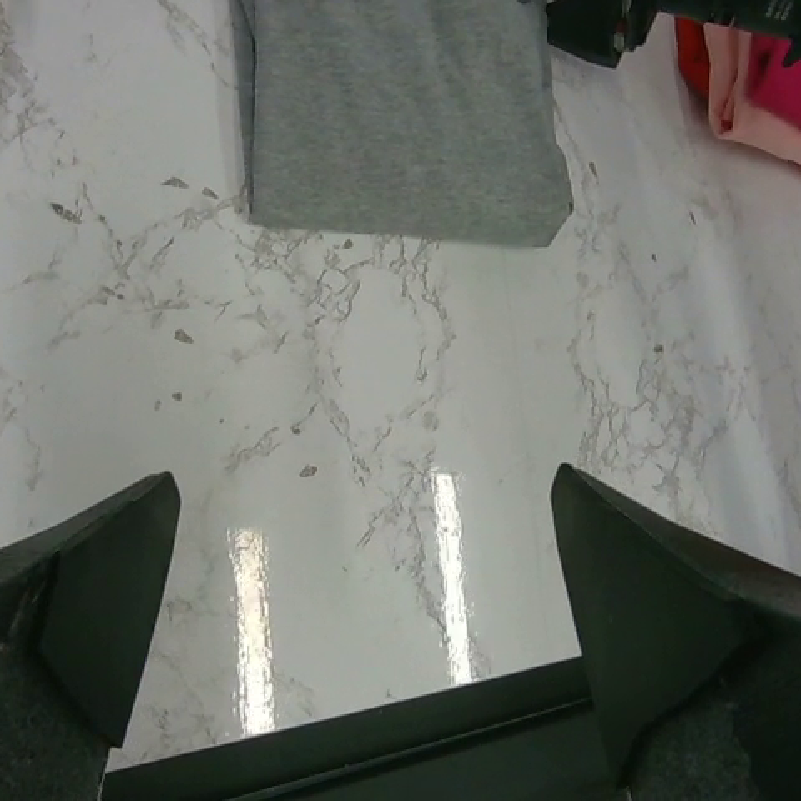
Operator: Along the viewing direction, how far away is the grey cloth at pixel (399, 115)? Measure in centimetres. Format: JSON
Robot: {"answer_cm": 40.9}
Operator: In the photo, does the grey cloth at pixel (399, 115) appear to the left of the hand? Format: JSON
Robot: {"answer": false}
